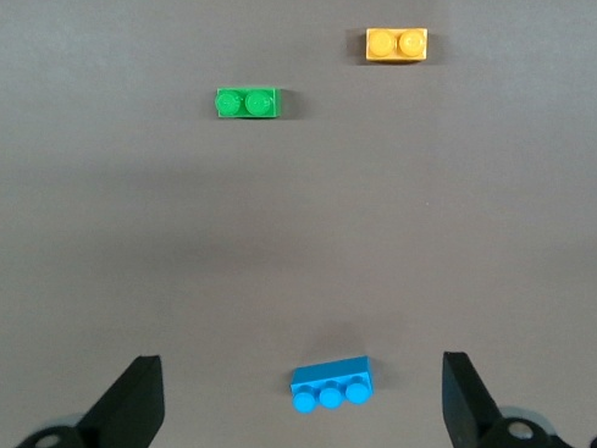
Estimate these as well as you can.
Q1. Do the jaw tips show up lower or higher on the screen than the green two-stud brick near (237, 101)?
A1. lower

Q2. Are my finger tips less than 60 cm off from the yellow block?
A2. yes

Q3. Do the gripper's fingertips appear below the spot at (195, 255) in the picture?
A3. yes

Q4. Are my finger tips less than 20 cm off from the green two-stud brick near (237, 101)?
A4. no

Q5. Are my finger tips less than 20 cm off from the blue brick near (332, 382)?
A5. no

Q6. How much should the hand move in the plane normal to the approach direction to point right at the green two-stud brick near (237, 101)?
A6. left: 9.1 cm; up: 11.8 cm

